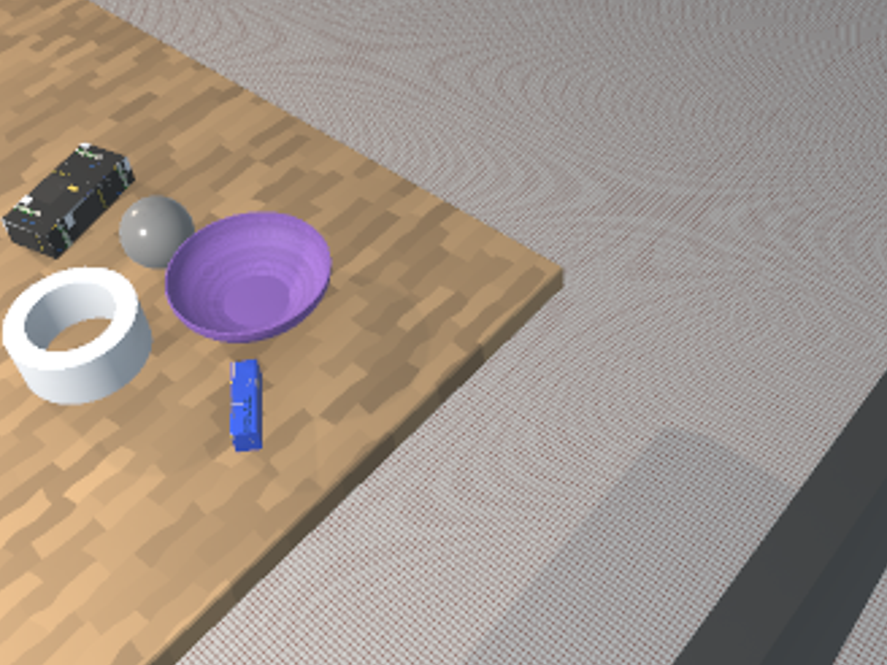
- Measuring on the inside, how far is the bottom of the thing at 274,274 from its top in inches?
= 1.6
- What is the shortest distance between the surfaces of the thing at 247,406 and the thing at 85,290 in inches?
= 3.4
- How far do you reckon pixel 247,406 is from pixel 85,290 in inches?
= 7.7
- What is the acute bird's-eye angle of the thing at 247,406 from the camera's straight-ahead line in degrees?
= 3
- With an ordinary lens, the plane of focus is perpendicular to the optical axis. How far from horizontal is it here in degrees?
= 39
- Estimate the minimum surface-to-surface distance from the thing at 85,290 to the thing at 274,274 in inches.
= 0.9
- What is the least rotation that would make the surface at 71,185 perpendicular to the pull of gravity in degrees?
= 1
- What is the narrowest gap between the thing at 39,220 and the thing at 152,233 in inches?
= 2.4
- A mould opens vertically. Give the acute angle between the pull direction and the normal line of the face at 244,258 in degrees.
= 29
